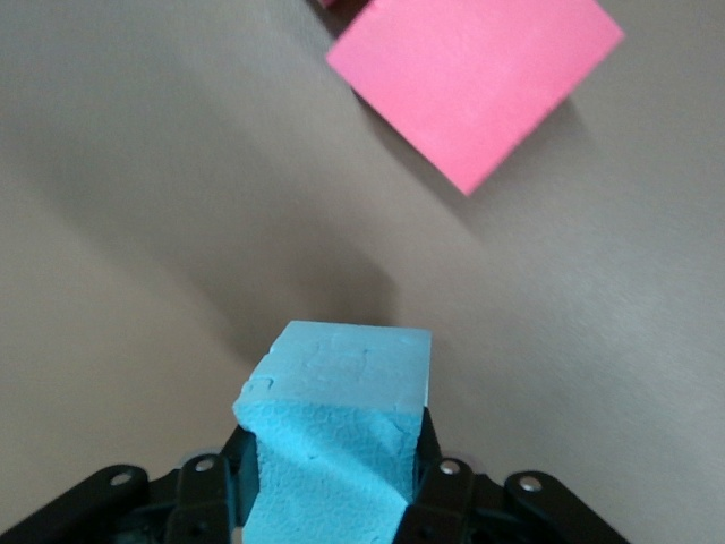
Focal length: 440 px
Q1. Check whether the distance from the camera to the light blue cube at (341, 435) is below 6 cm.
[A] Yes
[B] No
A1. [B]

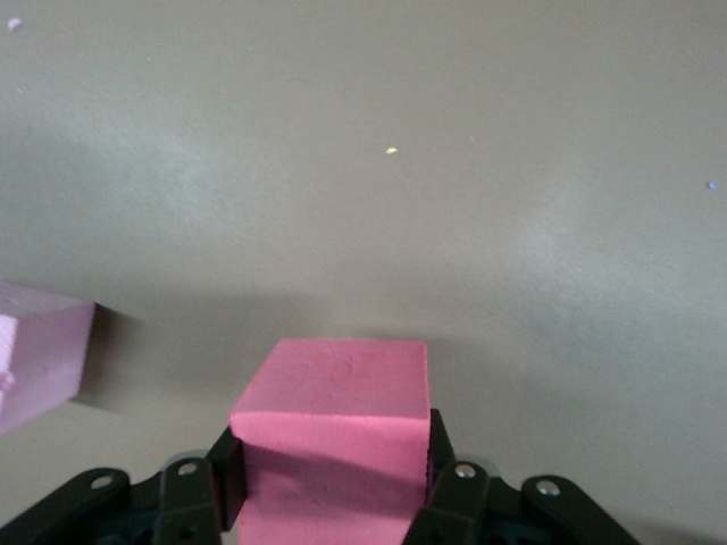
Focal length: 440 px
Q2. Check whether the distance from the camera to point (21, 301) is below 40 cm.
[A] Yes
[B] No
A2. [A]

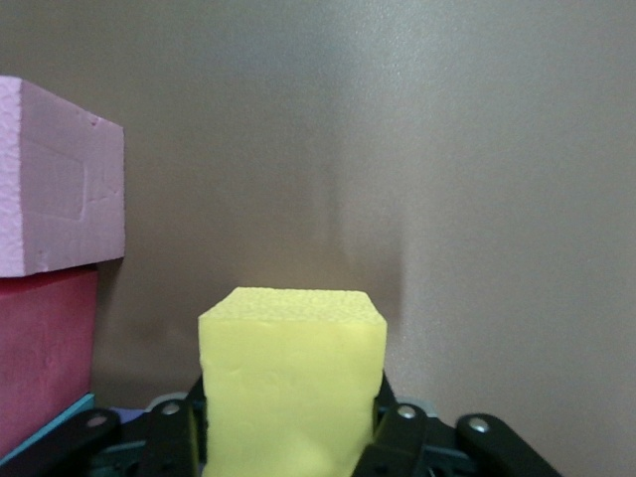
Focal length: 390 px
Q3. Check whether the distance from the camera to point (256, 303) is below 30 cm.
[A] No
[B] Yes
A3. [B]

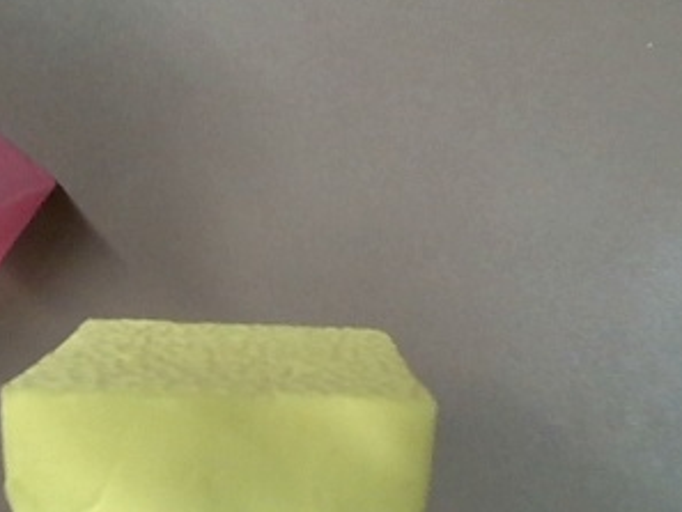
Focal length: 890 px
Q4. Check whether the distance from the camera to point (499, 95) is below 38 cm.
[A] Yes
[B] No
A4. [A]

